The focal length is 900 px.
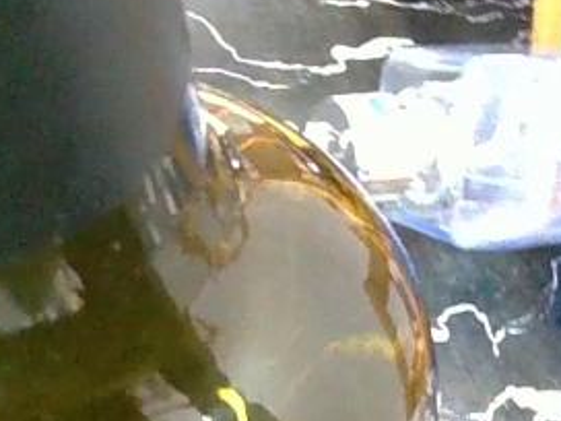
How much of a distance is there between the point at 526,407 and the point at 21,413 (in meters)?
0.297

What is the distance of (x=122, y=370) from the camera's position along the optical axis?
3.08 inches

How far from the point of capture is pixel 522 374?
0.352 meters

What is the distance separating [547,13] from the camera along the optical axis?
1.212 feet

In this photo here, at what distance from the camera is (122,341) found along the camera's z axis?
7.8 cm

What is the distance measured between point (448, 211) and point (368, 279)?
20.0cm

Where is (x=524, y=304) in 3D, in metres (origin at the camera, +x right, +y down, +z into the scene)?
(0.098, 0.039, 0.373)

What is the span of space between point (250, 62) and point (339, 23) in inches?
2.21

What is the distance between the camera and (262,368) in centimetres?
8.4

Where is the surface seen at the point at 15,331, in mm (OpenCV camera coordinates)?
(-22, 10, 73)

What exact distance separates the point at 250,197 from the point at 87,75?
33mm

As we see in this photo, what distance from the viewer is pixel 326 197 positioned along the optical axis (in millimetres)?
100

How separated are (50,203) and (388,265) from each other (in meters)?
0.046

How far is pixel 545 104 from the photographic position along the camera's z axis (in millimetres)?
291

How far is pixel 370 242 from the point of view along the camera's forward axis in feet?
0.329

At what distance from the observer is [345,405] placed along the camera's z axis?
8.9 cm

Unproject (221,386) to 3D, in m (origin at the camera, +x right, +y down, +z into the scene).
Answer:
(-0.006, 0.016, 0.082)
